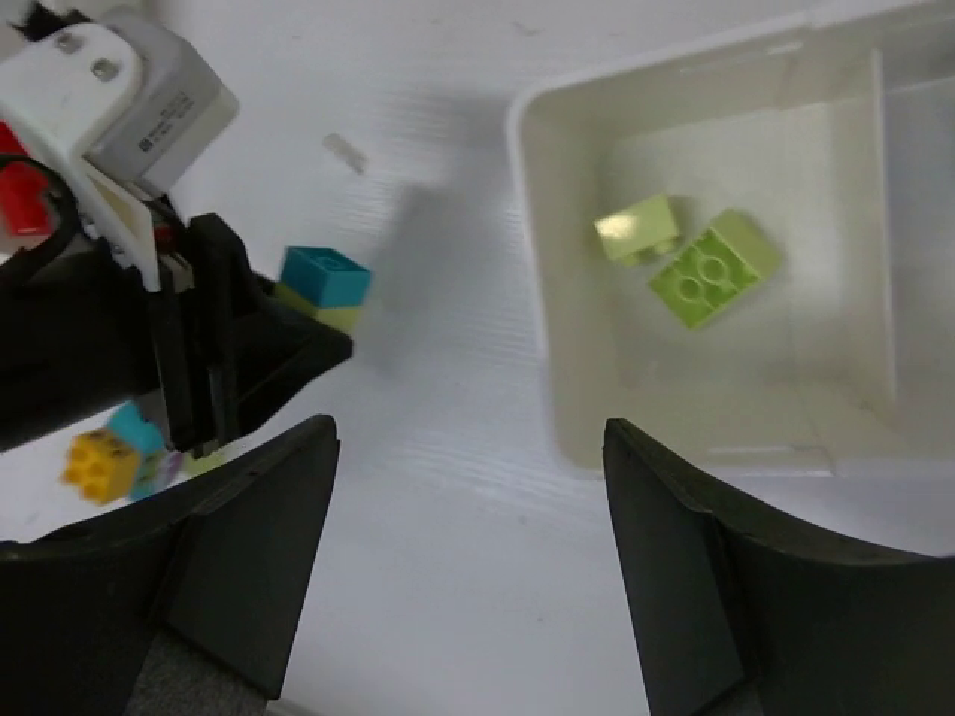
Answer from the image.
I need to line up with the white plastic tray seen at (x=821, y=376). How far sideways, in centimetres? 15.6 cm right
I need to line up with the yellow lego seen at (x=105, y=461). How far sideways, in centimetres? 21.3 cm left
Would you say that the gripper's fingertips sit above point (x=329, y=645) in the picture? yes
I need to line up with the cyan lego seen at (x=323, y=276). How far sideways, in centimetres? 7.3 cm left
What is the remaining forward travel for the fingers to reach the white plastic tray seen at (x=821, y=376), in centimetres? 8.2 cm
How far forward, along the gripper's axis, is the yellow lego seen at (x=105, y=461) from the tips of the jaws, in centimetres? 8.2 cm
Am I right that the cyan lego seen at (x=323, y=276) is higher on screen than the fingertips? yes
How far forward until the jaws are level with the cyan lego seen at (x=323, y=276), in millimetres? 122 mm
